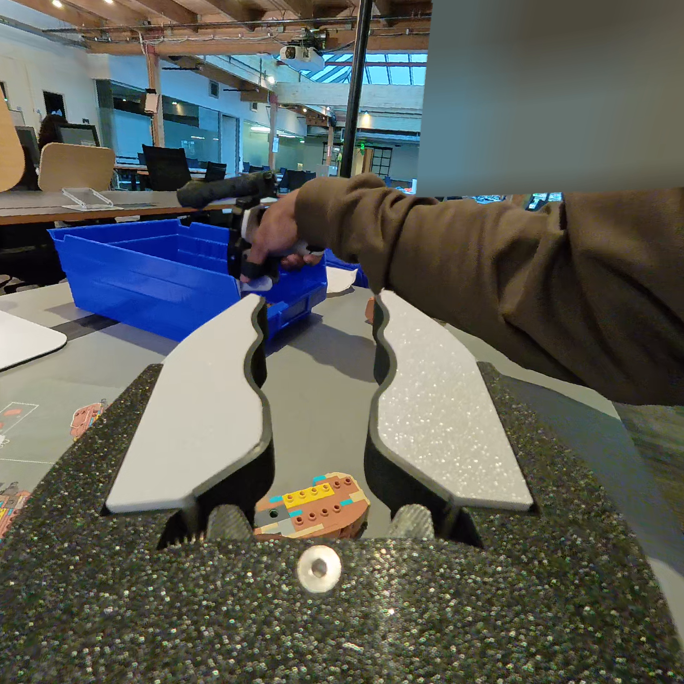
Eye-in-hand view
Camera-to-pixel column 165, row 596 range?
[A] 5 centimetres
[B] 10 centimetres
A
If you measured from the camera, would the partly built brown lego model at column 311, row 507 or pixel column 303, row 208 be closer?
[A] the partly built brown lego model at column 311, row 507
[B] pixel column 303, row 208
A
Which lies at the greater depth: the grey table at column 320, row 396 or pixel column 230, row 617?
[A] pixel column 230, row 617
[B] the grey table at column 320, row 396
B
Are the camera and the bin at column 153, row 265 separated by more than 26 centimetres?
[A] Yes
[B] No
A
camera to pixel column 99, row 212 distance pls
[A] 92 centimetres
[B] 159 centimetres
B
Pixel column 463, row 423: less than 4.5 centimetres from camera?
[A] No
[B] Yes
A
